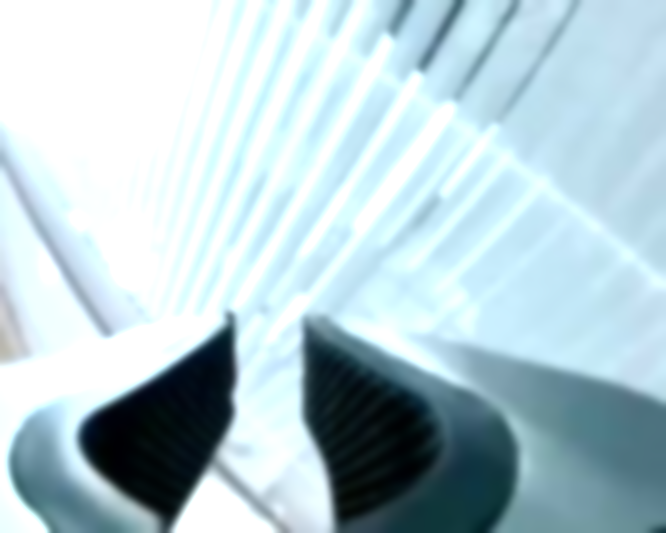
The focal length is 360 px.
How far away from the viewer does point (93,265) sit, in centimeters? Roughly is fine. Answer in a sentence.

I'd say 48 cm.

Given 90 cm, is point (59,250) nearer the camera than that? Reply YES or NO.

YES

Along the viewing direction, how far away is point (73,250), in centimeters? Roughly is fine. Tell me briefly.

Roughly 50 cm from the viewpoint.

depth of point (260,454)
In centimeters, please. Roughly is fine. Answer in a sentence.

Point (260,454) sits about 45 cm away.

